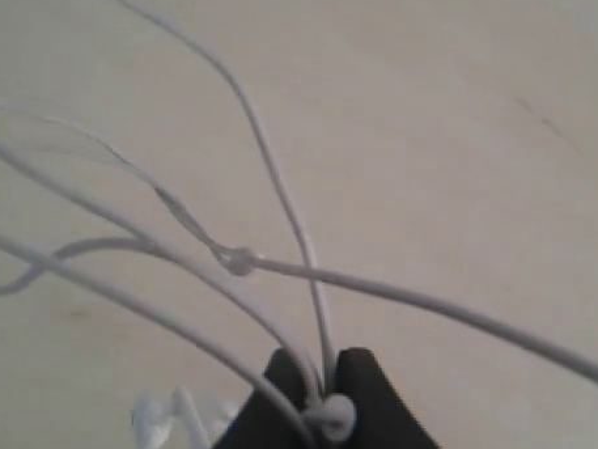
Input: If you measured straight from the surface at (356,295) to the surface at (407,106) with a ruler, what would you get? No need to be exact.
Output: roughly 4in
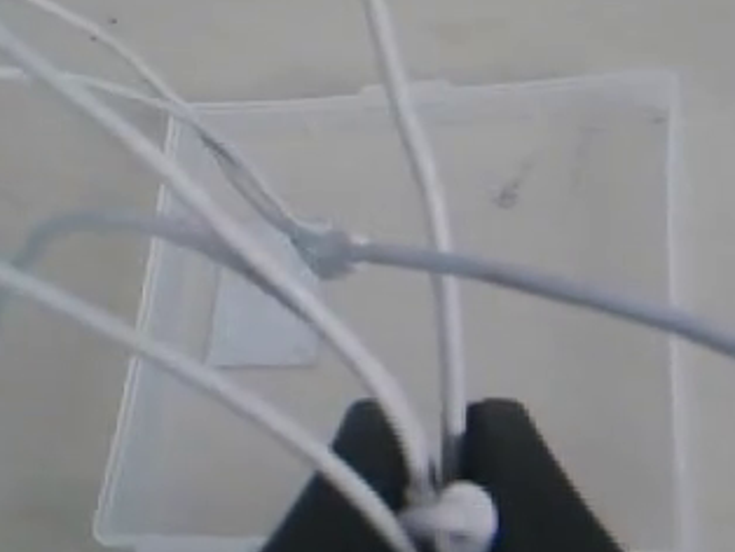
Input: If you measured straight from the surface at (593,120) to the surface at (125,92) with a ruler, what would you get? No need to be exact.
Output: roughly 4in
